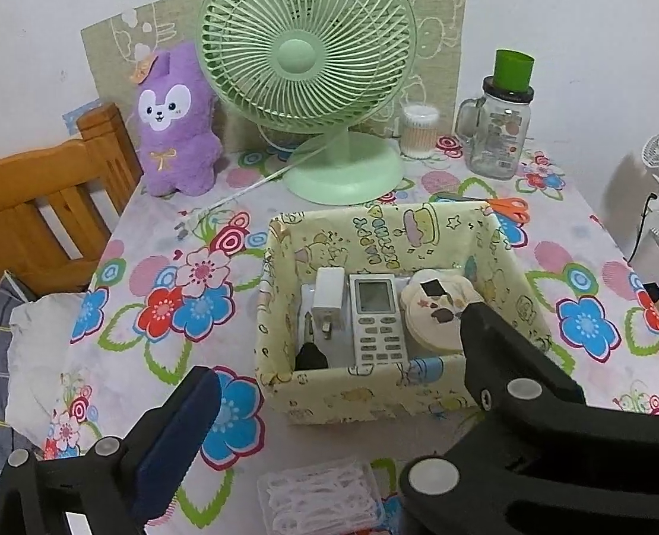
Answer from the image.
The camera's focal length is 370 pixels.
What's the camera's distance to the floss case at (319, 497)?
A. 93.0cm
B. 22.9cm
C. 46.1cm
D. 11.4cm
B
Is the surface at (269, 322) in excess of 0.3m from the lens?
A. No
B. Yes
A
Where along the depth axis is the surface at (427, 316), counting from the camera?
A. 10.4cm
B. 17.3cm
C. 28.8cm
C
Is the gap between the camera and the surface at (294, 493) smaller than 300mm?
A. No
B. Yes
B
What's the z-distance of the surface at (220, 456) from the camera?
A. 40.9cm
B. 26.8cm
B
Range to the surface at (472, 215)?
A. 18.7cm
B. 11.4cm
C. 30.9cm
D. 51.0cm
C
